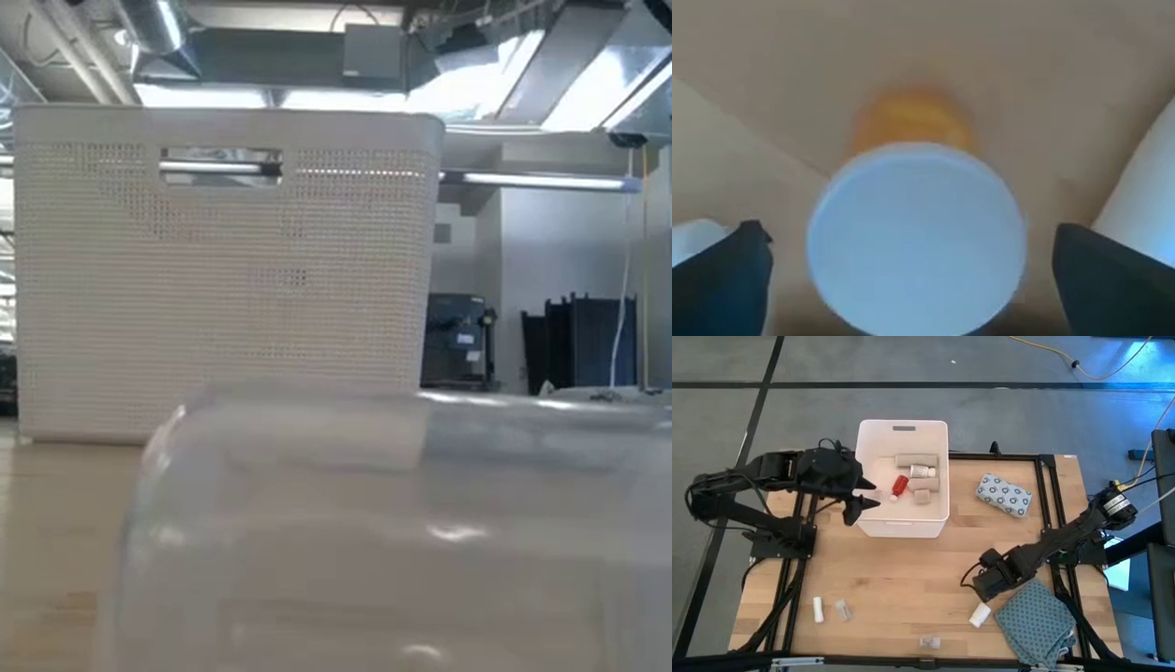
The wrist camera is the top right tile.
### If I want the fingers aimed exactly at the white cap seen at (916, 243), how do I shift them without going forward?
Left 0.002 meters, then up 0.005 meters.

